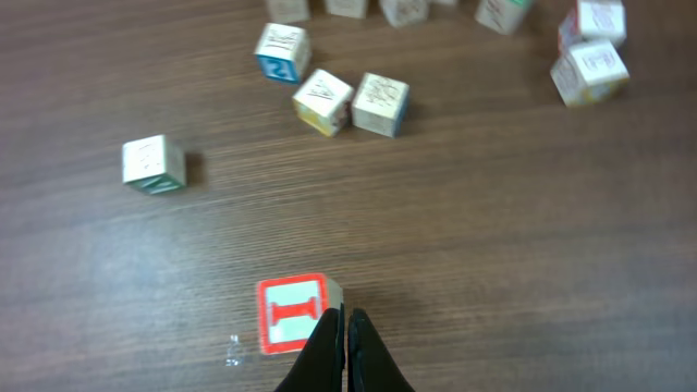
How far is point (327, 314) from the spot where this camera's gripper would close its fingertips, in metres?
0.01

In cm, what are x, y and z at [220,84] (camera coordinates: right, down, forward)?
(-10.4, -9.3, 29.6)

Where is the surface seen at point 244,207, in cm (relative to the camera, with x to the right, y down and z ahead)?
(-7.4, 0.9, 26.0)

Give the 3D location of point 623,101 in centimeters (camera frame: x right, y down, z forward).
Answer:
(21.0, -7.1, 26.4)

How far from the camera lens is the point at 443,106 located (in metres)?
0.27

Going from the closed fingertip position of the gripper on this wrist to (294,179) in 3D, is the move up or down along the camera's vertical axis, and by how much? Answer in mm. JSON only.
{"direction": "up", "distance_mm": 47}

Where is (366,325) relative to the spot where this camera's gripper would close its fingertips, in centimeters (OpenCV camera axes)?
(0.5, -0.5, -1.4)

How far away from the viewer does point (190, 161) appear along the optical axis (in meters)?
0.27

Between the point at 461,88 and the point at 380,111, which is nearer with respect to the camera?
the point at 380,111

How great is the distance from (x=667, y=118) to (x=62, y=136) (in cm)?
47.3

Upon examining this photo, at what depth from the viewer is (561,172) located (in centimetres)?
25.0

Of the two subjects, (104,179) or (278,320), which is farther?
(104,179)

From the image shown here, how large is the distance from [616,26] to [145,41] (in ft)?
1.25

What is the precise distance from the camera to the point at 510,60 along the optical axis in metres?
0.28

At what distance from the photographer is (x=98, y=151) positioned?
284mm

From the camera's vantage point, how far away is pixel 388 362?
0.211 feet

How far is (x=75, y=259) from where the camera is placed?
0.26 meters

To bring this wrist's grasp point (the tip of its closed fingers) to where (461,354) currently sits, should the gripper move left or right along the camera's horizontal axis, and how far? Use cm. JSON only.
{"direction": "right", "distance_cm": 7.3}

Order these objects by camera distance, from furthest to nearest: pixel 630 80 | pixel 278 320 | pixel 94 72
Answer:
pixel 94 72
pixel 630 80
pixel 278 320

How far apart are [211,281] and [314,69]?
0.604 feet

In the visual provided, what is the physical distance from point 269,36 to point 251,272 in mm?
177

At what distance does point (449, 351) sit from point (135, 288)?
0.710 feet

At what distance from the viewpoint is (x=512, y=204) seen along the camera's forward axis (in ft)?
0.81

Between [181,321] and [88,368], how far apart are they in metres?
0.07

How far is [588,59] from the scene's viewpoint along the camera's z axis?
24.5cm

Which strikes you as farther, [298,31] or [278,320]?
[298,31]

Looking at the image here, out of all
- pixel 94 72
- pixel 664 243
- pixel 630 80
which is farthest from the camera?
pixel 94 72
